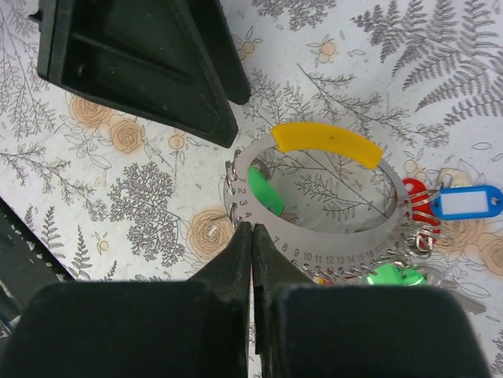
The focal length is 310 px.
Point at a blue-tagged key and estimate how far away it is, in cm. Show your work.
Pixel: (470, 202)
Edges: (465, 187), (468, 218)
Size in pixels = √((468 - 465)² + (218 - 187)²) = 31 px
Physical size ≈ 2.1 cm
Distance = focal length · physical size / size in pixels = 310 · 2.1 / 31 = 21.0 cm
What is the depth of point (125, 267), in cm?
24.3
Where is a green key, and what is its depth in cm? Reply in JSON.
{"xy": [261, 188], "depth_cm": 19.5}
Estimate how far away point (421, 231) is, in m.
0.21
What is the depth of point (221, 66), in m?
0.21
